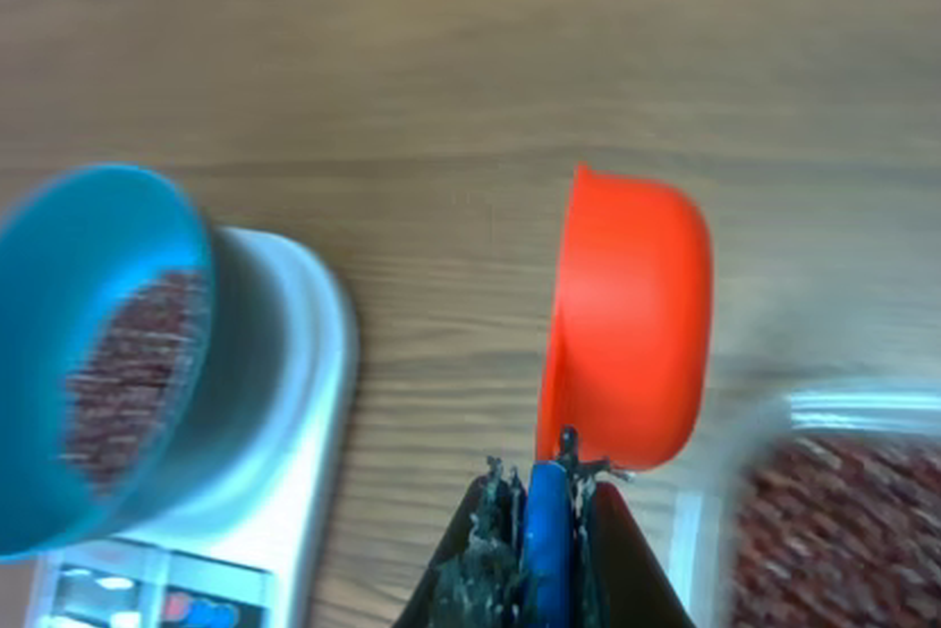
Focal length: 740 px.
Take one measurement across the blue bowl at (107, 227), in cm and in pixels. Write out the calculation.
Actual size ≈ 16.3 cm
Opposite edges: (51, 546), (80, 171)
Apparent size = √((80 - 51)² + (546 - 171)²) = 376 px
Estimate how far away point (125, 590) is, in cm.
35.2
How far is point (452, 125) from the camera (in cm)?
40.6
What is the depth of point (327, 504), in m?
0.35
